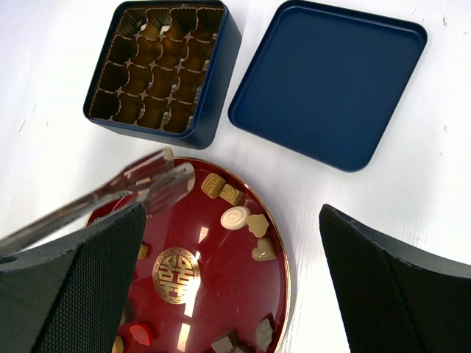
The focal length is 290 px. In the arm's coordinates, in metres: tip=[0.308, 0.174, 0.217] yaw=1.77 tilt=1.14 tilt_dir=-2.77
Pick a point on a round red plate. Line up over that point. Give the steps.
Round red plate: pixel (241, 290)
Where the gripper would land: (295, 229)
Offset right in the picture ≈ -0.065 m
Offset up in the picture ≈ -0.070 m
Picture right, in the arm's axes = (cos(yaw), sin(yaw)) = (cos(1.77), sin(1.77)) = (-0.198, 0.980)
Picture up, in the arm's axes = (-sin(yaw), cos(yaw)) = (-0.980, -0.198)
Move = offset right · picture right + offset up · picture up = -0.065 · (-0.198, 0.980) + (-0.070) · (-0.980, -0.198) = (0.081, -0.050) m
New position = tip + move = (0.308, 0.174) + (0.081, -0.050) = (0.389, 0.124) m
Distance to move = √(0.081² + (-0.050)²) = 0.095 m
Already lined up (within 0.02 m)? 0.095 ≥ 0.02, so no
